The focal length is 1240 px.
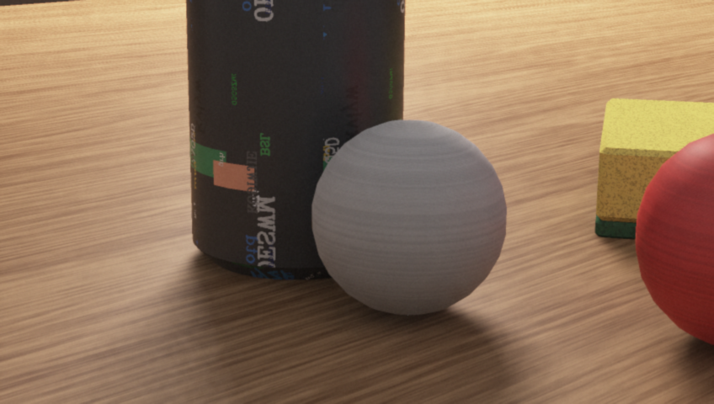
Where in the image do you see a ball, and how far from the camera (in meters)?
(409, 217), 0.334 meters

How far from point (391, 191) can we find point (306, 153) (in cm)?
5.1

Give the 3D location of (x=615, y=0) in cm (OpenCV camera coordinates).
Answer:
(26.3, -20.6, 126.8)

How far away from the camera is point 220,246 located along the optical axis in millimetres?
395

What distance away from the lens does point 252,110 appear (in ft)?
1.24

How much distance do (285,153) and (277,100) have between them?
1.6 cm

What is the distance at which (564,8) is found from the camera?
1186 millimetres

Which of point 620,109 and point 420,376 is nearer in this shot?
point 420,376

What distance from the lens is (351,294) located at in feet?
1.17

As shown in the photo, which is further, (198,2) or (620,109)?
(620,109)

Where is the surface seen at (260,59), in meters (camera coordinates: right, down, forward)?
(-0.029, -0.043, 0.372)

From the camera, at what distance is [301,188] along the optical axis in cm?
38.1

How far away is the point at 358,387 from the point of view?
314 mm

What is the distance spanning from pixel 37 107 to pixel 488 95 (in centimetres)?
25.5

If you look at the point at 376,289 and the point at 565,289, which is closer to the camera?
the point at 376,289

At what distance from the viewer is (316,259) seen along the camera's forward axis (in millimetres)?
388

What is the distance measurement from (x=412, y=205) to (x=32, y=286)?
13.0 centimetres

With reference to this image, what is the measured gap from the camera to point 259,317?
1.188 feet
